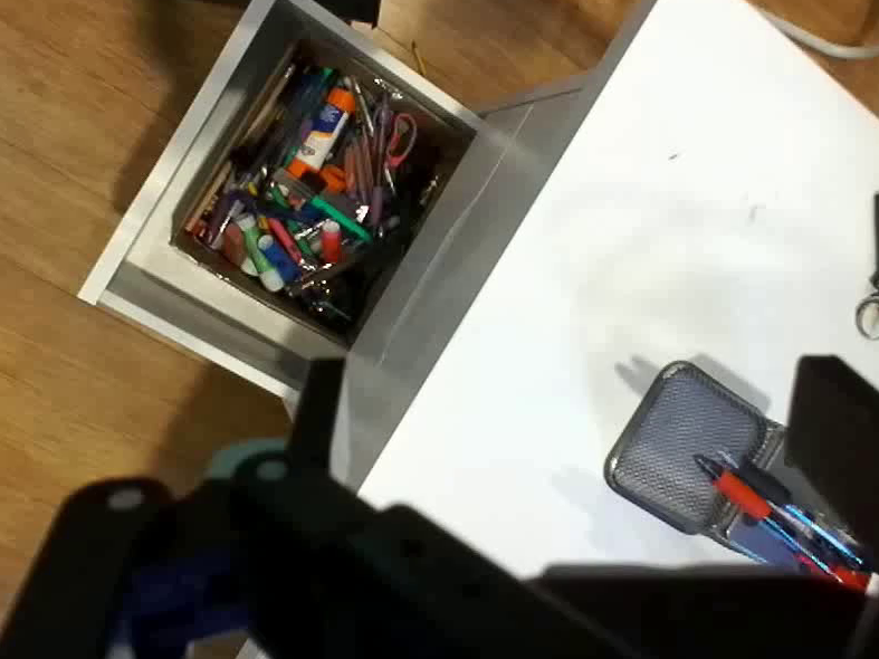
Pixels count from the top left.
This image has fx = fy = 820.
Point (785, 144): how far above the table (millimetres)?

It's 0 millimetres up.

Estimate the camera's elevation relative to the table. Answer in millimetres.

It's 466 millimetres up.

